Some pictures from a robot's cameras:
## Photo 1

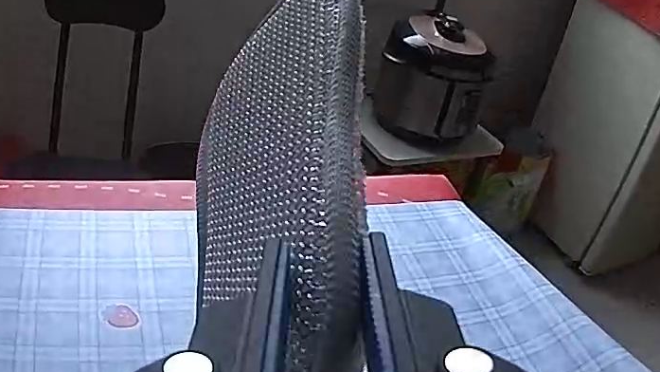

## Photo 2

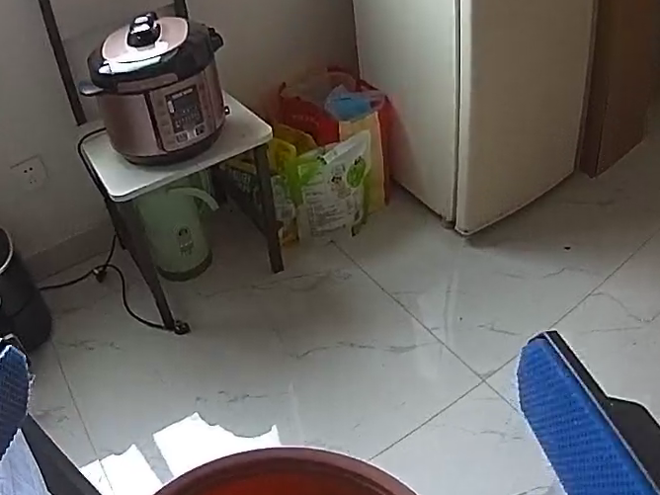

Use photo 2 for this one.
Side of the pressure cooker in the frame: left.
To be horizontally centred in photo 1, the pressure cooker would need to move left.
